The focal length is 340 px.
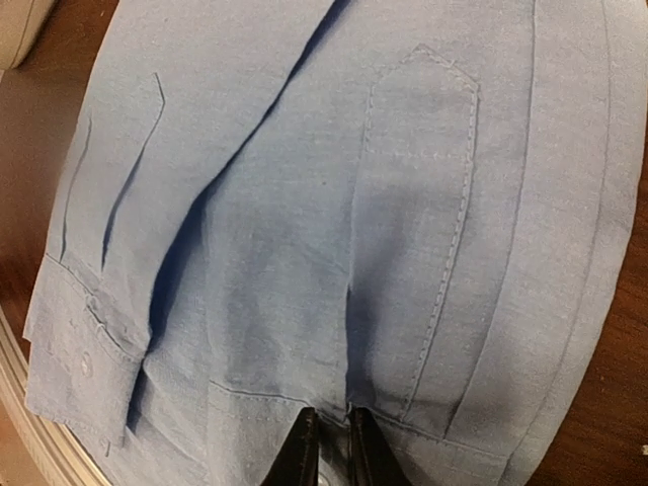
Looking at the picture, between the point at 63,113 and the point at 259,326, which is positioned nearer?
the point at 259,326

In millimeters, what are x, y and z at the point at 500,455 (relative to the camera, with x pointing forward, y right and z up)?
(72, 46, -58)

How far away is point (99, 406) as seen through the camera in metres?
0.125

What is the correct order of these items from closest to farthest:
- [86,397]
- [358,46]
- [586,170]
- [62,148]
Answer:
[586,170] → [358,46] → [86,397] → [62,148]

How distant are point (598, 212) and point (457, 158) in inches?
1.55

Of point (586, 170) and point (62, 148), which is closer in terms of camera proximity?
point (586, 170)

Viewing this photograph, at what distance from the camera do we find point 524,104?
0.244 ft

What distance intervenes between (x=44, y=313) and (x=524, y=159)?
9.48 inches

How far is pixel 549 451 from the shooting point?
75 millimetres

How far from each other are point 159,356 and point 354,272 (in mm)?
88

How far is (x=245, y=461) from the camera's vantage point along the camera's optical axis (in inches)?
3.90

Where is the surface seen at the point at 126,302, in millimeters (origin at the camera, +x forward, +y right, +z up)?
(126, -86, -26)

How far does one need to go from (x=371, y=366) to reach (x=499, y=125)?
0.072 metres

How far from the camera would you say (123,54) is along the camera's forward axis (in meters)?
0.140

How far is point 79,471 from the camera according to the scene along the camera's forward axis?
0.169 m

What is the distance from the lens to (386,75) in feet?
0.290

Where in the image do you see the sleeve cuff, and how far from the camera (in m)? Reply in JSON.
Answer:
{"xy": [271, 423], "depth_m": 0.097}

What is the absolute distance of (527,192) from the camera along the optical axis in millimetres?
74
